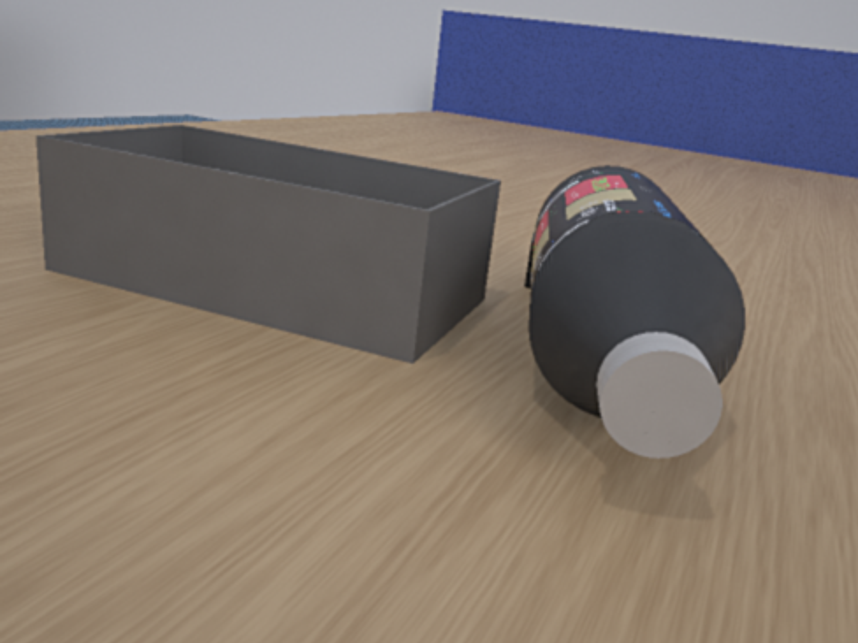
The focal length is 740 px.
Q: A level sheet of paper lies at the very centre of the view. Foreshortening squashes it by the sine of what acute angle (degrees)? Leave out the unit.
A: 20
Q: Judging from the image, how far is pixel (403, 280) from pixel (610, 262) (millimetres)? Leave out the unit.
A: 81
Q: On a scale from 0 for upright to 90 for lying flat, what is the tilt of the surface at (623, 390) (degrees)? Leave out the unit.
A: 0
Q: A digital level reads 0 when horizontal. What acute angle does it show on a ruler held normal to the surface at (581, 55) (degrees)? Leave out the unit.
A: 0
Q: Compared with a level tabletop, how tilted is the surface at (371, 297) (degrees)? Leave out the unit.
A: 90
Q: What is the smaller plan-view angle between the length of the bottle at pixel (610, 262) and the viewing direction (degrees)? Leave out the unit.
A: 6
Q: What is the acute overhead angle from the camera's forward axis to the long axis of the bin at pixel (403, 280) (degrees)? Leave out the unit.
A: 71
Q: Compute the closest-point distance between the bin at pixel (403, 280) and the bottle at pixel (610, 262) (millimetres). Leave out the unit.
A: 19
